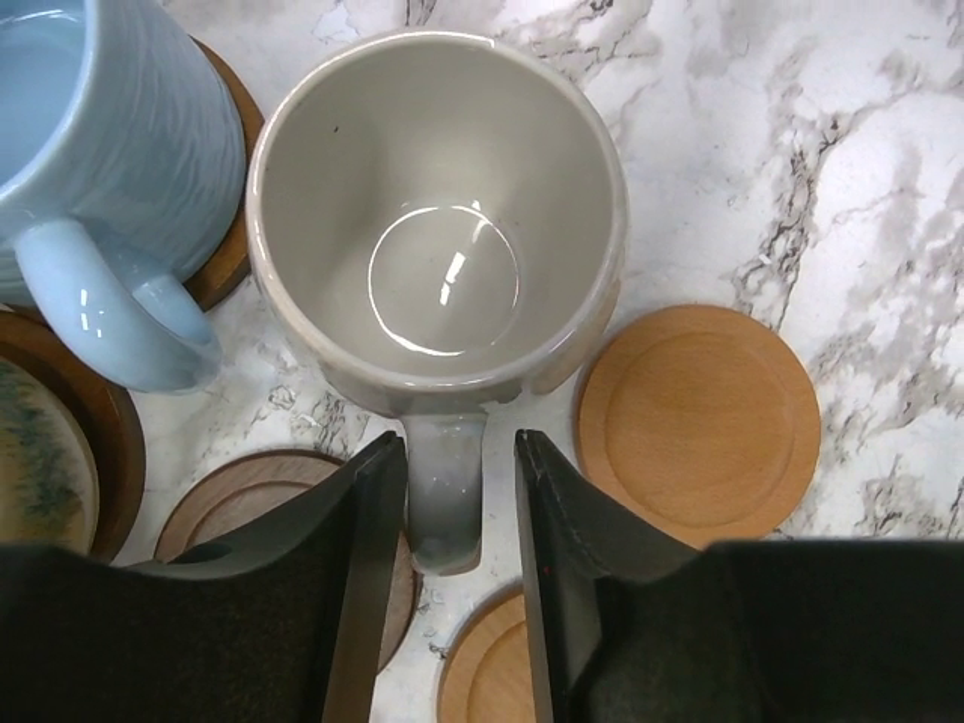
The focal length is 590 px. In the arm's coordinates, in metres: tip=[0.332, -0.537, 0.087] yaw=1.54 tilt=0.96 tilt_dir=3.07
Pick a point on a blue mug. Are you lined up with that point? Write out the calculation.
Blue mug: at (122, 142)
Where the gripper would land if lowered straight down: (458, 442)
Offset right in the picture: about -0.076 m
Offset up in the picture: about 0.069 m
Picture right, in the arm's axes = (cos(yaw), sin(yaw)) = (cos(1.54), sin(1.54)) = (0.031, 1.000)
Picture up, in the arm's axes = (-sin(yaw), cos(yaw)) = (-1.000, 0.031)
Move = offset right * picture right + offset up * picture up = -0.076 * (0.031, 1.000) + 0.069 * (-1.000, 0.031) = (-0.071, -0.074) m
New position = tip + move = (0.332, -0.537) + (-0.071, -0.074) = (0.261, -0.611) m
Distance to move = sqrt((-0.071)^2 + (-0.074)^2) = 0.103 m
Lined up (within 0.02 m)? 0.103 >= 0.02, so no
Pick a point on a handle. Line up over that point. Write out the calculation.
Handle: at (109, 300)
Where the gripper would land if lowered straight down: (458, 442)
Offset right in the picture: about -0.077 m
Offset up in the picture: about 0.033 m
Picture right, in the arm's axes = (cos(yaw), sin(yaw)) = (cos(1.54), sin(1.54)) = (0.031, 1.000)
Picture up, in the arm's axes = (-sin(yaw), cos(yaw)) = (-1.000, 0.031)
Move = offset right * picture right + offset up * picture up = -0.077 * (0.031, 1.000) + 0.033 * (-1.000, 0.031) = (-0.035, -0.076) m
New position = tip + move = (0.332, -0.537) + (-0.035, -0.076) = (0.297, -0.613) m
Distance to move = sqrt((-0.035)^2 + (-0.076)^2) = 0.084 m
Already lined up (within 0.02 m)? 0.084 >= 0.02, so no
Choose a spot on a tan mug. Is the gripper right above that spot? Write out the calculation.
Tan mug: at (437, 184)
Where the gripper would land if lowered straight down: (458, 442)
Offset right in the picture: about -0.005 m
Offset up in the picture: about 0.073 m
Picture right, in the arm's axes = (cos(yaw), sin(yaw)) = (cos(1.54), sin(1.54)) = (0.031, 1.000)
Picture up, in the arm's axes = (-sin(yaw), cos(yaw)) = (-1.000, 0.031)
Move = offset right * picture right + offset up * picture up = -0.005 * (0.031, 1.000) + 0.073 * (-1.000, 0.031) = (-0.073, -0.003) m
New position = tip + move = (0.332, -0.537) + (-0.073, -0.003) = (0.259, -0.540) m
Distance to move = sqrt((-0.073)^2 + (-0.003)^2) = 0.073 m
Lined up (within 0.02 m)? 0.073 >= 0.02, so no
